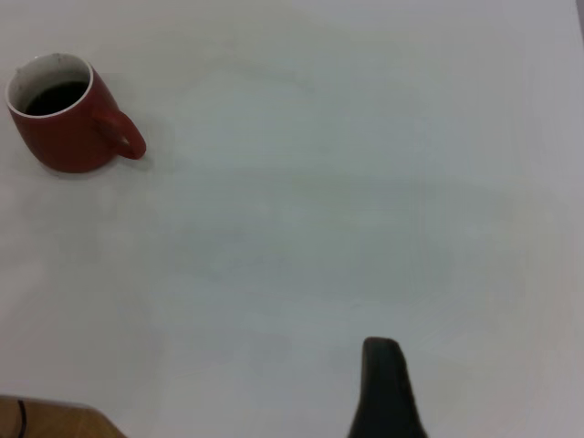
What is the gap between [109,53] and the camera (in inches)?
25.64

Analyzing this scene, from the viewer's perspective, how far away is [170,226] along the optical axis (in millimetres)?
540

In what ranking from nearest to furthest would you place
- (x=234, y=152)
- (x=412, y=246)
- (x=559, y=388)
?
(x=559, y=388), (x=412, y=246), (x=234, y=152)

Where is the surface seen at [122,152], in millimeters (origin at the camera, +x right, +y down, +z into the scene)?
(-165, -71, 559)

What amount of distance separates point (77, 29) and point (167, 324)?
0.40m

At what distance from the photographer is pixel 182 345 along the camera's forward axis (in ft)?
1.58

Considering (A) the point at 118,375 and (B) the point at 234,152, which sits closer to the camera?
(A) the point at 118,375

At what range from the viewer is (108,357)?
478 mm

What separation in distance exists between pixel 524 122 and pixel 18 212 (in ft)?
1.74

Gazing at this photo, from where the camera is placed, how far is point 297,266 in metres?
0.52

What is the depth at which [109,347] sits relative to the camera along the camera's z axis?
482mm

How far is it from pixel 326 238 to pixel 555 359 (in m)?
0.22

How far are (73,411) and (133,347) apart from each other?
68mm

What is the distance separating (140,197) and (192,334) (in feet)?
0.51

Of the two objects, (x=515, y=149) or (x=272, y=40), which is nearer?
(x=515, y=149)

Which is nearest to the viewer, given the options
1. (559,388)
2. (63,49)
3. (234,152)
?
(559,388)

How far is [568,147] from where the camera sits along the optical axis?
0.59 metres

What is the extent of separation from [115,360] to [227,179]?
20.5cm

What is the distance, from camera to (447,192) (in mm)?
560

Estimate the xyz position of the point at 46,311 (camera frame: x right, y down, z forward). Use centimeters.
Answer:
(-21.3, 7.8, 49.8)

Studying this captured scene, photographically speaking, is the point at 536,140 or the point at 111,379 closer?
the point at 111,379

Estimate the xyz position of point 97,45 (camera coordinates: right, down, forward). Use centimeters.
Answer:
(-22.3, -21.0, 65.8)

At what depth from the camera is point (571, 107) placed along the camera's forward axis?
61.4 centimetres
